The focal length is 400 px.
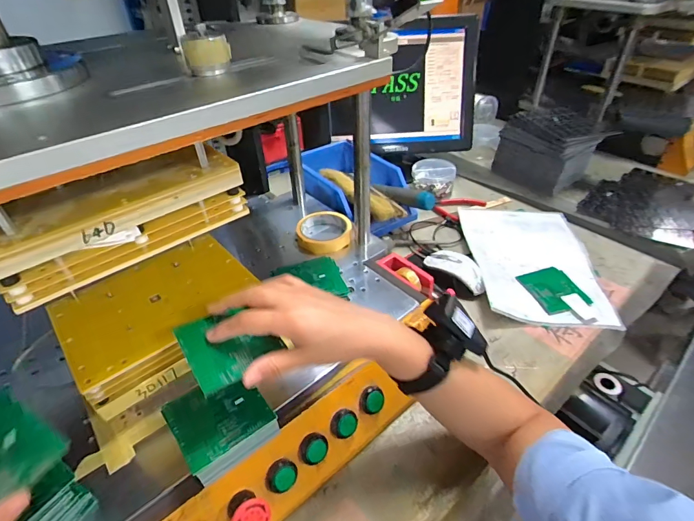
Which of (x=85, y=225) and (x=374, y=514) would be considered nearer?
(x=85, y=225)

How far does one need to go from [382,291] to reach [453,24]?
67.4 cm

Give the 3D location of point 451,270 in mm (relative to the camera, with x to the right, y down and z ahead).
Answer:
(173, 17, 660)

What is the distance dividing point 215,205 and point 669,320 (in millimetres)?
1750

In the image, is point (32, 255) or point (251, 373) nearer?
point (32, 255)

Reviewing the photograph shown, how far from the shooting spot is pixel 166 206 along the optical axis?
329 millimetres

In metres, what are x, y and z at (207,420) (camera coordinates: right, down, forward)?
(-0.132, 0.151, 0.376)

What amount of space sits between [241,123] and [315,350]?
0.646 feet

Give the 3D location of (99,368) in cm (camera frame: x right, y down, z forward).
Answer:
(-23.2, 10.1, 37.3)

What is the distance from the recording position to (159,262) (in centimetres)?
49.1

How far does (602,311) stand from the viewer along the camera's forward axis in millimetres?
618

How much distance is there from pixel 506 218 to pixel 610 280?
0.688 feet

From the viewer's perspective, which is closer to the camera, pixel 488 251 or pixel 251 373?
pixel 251 373

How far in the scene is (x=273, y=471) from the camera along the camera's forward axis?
0.402m

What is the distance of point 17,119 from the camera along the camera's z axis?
0.340 metres

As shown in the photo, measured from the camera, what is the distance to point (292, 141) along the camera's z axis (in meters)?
0.675

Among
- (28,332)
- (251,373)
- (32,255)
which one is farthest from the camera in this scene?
(28,332)

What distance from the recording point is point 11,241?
0.277 meters

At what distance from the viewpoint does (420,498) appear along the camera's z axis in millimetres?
432

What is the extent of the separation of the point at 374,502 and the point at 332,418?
0.321 ft

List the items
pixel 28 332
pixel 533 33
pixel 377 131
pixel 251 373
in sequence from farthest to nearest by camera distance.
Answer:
pixel 533 33
pixel 377 131
pixel 28 332
pixel 251 373

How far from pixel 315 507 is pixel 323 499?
0.011 m

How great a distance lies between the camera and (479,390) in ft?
1.264
